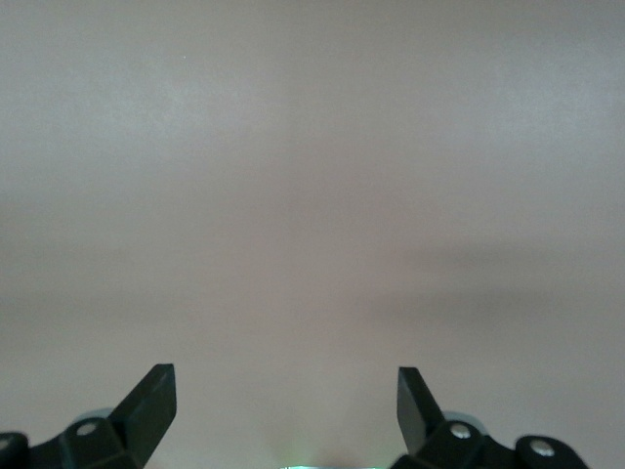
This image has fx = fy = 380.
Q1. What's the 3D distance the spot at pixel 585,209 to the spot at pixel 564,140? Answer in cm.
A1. ~11.1 cm

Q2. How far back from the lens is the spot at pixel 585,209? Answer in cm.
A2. About 56.6 cm.

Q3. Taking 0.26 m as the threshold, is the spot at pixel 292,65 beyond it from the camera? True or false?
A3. true

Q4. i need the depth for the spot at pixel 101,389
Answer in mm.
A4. Close to 638 mm.

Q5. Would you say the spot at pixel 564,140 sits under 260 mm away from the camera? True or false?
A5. false

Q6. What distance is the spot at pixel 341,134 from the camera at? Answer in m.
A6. About 0.551 m.

